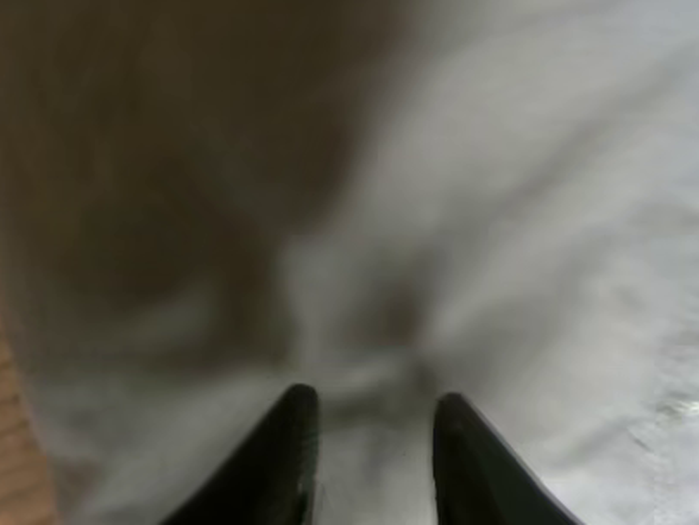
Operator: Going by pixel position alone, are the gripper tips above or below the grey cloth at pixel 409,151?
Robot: Below
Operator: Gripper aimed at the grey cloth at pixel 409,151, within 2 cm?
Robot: Nope
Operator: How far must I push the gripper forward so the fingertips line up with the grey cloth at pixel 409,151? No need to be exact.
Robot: 0.04 m
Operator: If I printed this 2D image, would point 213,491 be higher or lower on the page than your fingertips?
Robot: Lower
